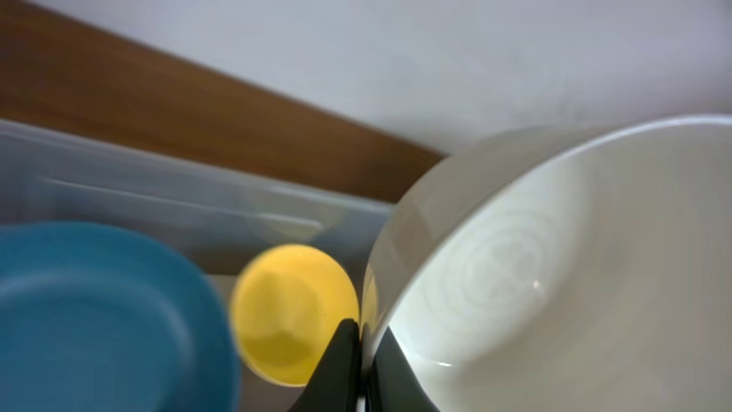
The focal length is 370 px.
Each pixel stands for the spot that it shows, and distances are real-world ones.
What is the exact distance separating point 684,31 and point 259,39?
0.48m

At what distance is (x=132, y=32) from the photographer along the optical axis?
376 mm

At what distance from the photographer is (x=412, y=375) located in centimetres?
6.4

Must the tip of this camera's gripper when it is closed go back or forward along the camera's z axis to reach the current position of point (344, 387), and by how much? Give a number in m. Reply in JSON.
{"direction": "back", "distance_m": 0.034}

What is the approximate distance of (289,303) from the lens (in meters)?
0.36

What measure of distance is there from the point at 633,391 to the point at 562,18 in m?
0.39

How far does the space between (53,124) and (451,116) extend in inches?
17.87

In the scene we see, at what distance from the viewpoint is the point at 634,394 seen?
13.5 centimetres

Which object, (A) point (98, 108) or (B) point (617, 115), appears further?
(B) point (617, 115)

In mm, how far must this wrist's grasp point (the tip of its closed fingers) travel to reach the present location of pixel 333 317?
284

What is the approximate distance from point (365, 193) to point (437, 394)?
0.36 m

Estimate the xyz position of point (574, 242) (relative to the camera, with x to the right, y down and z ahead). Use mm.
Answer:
(79, 13, 141)

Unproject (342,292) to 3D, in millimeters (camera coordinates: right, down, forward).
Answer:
(-24, 82, 357)

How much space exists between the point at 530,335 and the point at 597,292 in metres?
0.03

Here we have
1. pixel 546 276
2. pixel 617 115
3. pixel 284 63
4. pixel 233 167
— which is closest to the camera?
pixel 546 276

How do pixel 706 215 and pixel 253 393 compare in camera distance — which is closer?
pixel 706 215

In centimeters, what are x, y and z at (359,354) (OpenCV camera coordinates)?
(-0.2, 3.1, 7.8)

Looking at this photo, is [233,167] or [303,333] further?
[233,167]

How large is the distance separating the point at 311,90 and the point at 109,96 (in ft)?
0.71

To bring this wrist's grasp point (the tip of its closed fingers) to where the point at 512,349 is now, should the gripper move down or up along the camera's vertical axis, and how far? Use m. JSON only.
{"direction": "down", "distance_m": 0.024}

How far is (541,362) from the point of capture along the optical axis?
14.7cm

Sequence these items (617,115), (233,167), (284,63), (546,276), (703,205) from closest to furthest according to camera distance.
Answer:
(703,205) → (546,276) → (233,167) → (284,63) → (617,115)

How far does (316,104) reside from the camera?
0.49 m

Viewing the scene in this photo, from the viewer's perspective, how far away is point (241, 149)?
40.8cm

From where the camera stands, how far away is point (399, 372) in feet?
0.21

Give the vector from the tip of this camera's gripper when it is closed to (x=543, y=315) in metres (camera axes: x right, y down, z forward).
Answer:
(0.072, 0.010, 0.054)

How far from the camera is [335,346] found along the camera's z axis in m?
0.08
